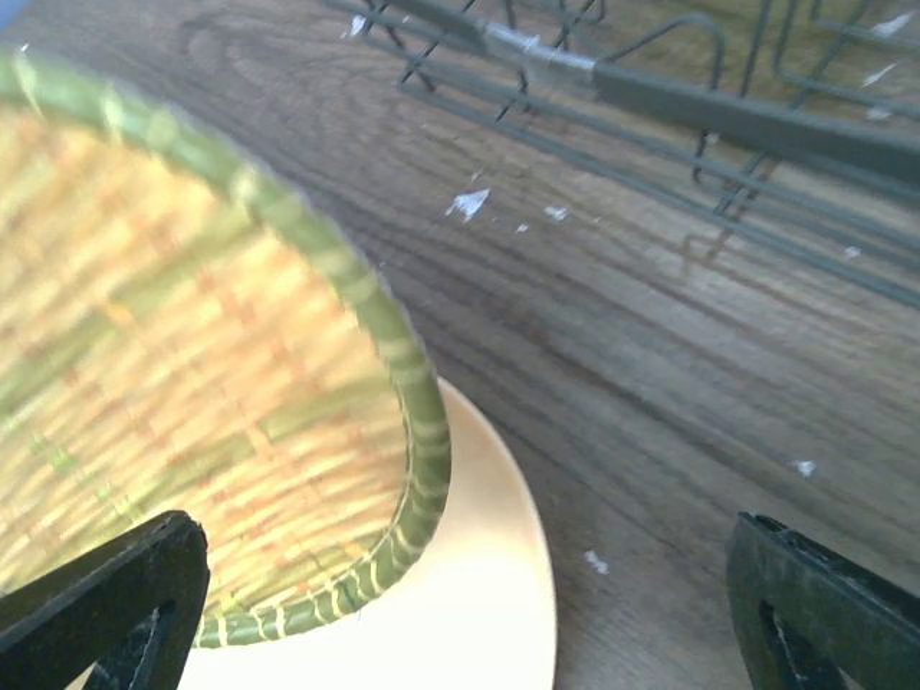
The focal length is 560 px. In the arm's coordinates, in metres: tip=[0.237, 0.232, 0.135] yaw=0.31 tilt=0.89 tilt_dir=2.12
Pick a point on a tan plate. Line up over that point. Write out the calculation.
Tan plate: at (467, 621)
Spot straight below the gripper: (548, 569)
Offset right in the picture ≈ -0.028 m
Offset up in the picture ≈ -0.015 m
Picture right, in the arm's axes = (cos(yaw), sin(yaw)) = (cos(0.31), sin(0.31)) = (0.952, 0.305)
Picture up, in the arm's axes = (-sin(yaw), cos(yaw)) = (-0.305, 0.952)
Move = offset right * picture right + offset up * picture up = -0.028 * (0.952, 0.305) + (-0.015) * (-0.305, 0.952) = (-0.022, -0.023) m
Goal = tip + move = (0.237, 0.232) + (-0.022, -0.023) = (0.215, 0.209) m
Distance to move = sqrt((-0.022)^2 + (-0.023)^2) = 0.032 m
Lined up already (within 0.02 m)? 0.032 >= 0.02, so no
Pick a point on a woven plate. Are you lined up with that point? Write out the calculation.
Woven plate: at (209, 360)
Spot straight below the gripper: (548, 569)
Offset right in the picture ≈ -0.063 m
Offset up in the picture ≈ 0.042 m
Picture right, in the arm's axes = (cos(yaw), sin(yaw)) = (cos(0.31), sin(0.31)) = (0.952, 0.305)
Picture up, in the arm's axes = (-sin(yaw), cos(yaw)) = (-0.305, 0.952)
Move = offset right * picture right + offset up * picture up = -0.063 * (0.952, 0.305) + 0.042 * (-0.305, 0.952) = (-0.073, 0.021) m
Goal = tip + move = (0.237, 0.232) + (-0.073, 0.021) = (0.164, 0.253) m
Distance to move = sqrt((-0.073)^2 + 0.021^2) = 0.076 m
Lined up (within 0.02 m)? 0.076 >= 0.02, so no
